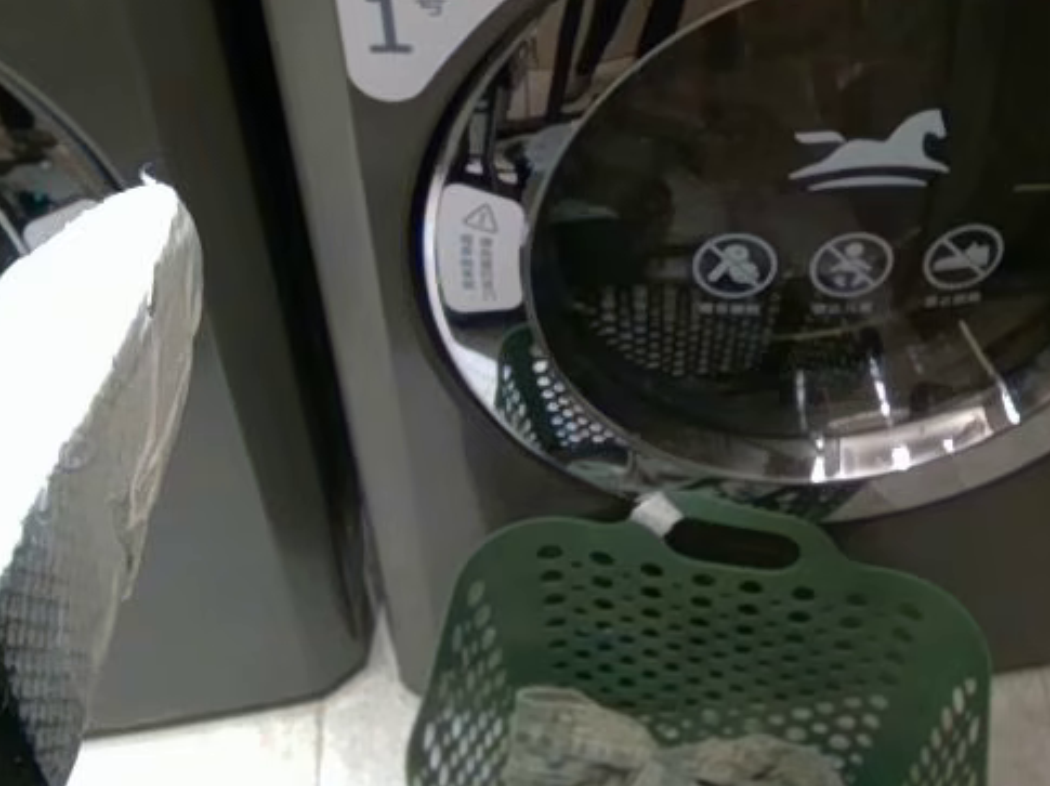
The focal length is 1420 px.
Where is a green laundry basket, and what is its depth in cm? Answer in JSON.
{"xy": [823, 652], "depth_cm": 111.9}
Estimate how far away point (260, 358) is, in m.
0.975
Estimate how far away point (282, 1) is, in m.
0.756
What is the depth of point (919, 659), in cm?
107.7
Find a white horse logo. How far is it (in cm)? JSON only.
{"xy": [880, 161], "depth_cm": 85.5}
